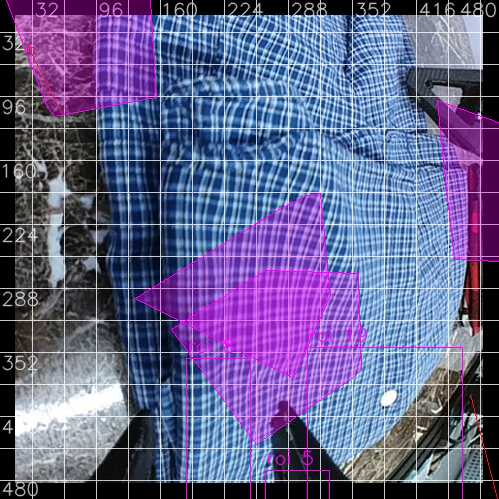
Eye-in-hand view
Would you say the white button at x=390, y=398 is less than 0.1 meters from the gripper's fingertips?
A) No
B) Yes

A)

